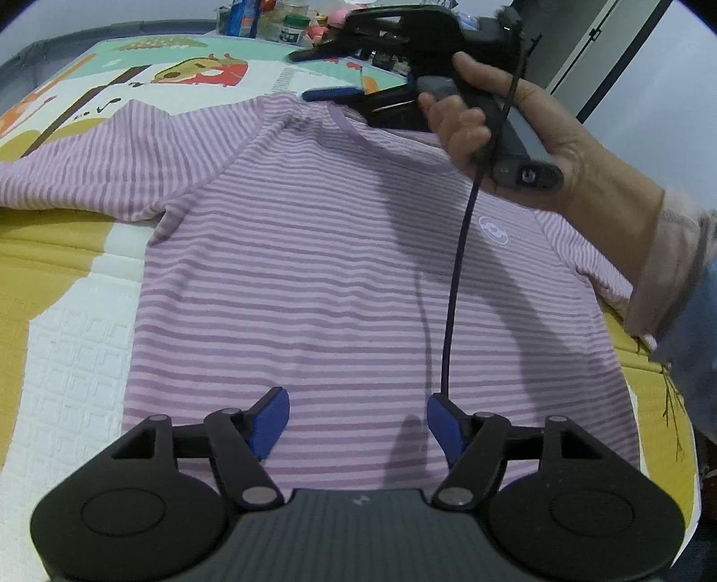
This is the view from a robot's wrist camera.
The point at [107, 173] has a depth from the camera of 181 millimetres.
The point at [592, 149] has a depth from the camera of 151 millimetres.
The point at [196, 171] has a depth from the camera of 213 millimetres.
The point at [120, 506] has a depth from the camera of 46 millimetres.
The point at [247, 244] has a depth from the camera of 199 millimetres.
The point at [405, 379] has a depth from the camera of 189 millimetres.
